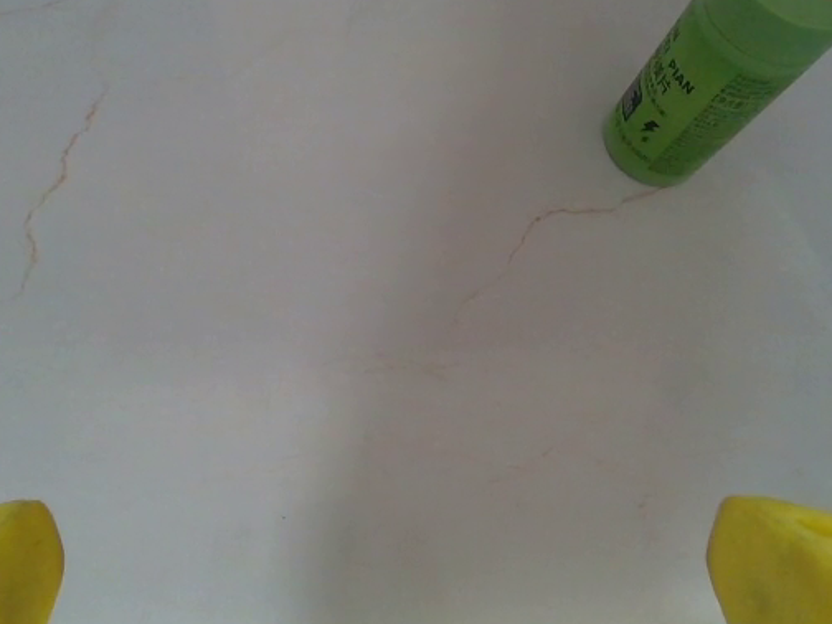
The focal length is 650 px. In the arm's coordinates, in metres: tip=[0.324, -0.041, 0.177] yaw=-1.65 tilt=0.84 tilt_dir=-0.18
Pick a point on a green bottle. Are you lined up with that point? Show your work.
Green bottle: at (735, 45)
Where the gripper would land if it went straight down: (339, 546)
Error right in the picture: about 0.134 m
Error up in the picture: about 0.160 m
Picture right, in the arm's axes = (cos(yaw), sin(yaw)) = (cos(-1.65), sin(-1.65)) = (-0.079, -0.997)
Picture up, in the arm's axes = (-sin(yaw), cos(yaw)) = (0.997, -0.079)
Move = error right * picture right + error up * picture up = 0.134 * (-0.079, -0.997) + 0.160 * (0.997, -0.079) = (0.149, -0.146) m
Goal = tip + move = (0.324, -0.041) + (0.149, -0.146) = (0.473, -0.187) m
Length of the move = sqrt(0.149^2 + (-0.146)^2) = 0.209 m
Lined up (within 0.02 m)? 0.209 >= 0.02, so no
